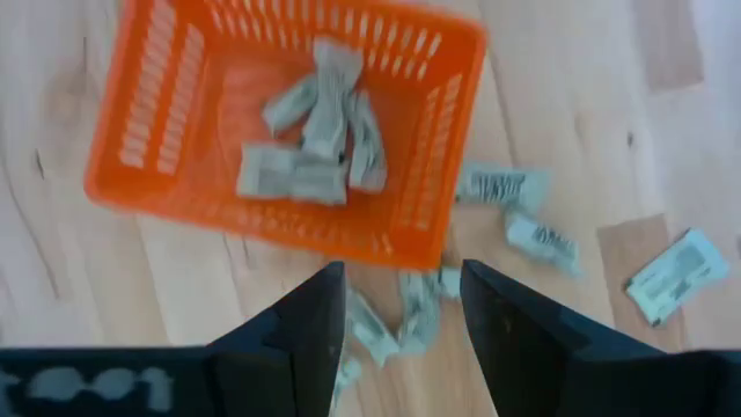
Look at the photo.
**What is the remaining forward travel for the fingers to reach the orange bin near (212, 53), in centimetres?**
12.9 cm

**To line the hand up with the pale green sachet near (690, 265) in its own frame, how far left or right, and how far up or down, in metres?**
Right 0.188 m, down 0.055 m

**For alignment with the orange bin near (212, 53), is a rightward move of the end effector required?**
No

